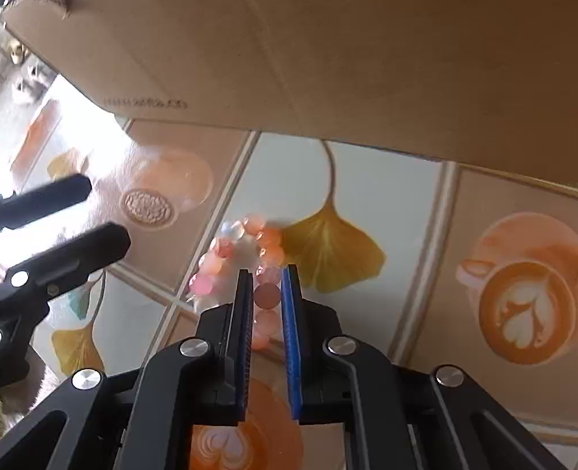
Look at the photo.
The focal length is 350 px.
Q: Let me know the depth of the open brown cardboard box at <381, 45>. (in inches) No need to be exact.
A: 3 inches
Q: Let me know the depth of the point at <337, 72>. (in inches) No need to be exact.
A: 4 inches
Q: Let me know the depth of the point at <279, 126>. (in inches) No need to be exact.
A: 6 inches
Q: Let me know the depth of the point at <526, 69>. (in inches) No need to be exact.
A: 3 inches
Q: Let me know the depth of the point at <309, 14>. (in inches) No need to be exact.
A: 3 inches
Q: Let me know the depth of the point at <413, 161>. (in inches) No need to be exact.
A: 5 inches
